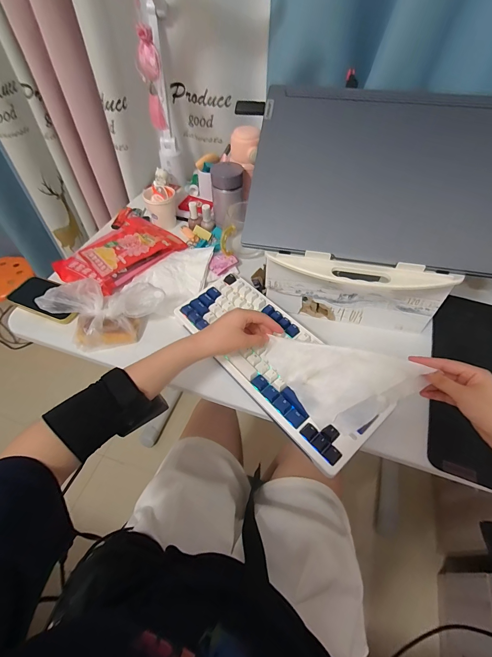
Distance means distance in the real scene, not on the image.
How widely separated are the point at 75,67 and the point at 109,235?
1.157 feet

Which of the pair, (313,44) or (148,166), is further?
(148,166)

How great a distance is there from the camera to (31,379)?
56.86 inches

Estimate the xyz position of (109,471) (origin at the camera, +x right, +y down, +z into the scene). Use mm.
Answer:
(-502, 525, 1134)

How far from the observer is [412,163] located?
1.418 feet

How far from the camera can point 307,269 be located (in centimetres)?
43.4

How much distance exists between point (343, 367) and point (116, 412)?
0.981ft

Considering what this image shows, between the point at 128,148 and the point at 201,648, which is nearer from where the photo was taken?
the point at 201,648

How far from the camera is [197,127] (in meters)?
0.76

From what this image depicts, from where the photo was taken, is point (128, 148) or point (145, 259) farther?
point (128, 148)

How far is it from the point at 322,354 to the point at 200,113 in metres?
0.65

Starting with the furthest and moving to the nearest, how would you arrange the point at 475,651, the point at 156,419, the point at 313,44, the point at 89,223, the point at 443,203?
the point at 156,419 → the point at 89,223 → the point at 475,651 → the point at 313,44 → the point at 443,203

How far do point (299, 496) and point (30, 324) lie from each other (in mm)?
579

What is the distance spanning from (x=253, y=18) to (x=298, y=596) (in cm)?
101.7

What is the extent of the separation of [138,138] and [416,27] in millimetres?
604

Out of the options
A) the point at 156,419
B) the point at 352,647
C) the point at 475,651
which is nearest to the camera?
the point at 352,647

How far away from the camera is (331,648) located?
0.46 m

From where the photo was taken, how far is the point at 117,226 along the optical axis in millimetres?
740

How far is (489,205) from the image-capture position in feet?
1.34

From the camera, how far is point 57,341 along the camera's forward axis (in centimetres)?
54.2

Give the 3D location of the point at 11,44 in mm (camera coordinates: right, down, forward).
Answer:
(-492, -596, 648)

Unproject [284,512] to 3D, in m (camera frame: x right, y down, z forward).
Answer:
(0.066, 0.315, 0.529)

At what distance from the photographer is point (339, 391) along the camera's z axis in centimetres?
42.6
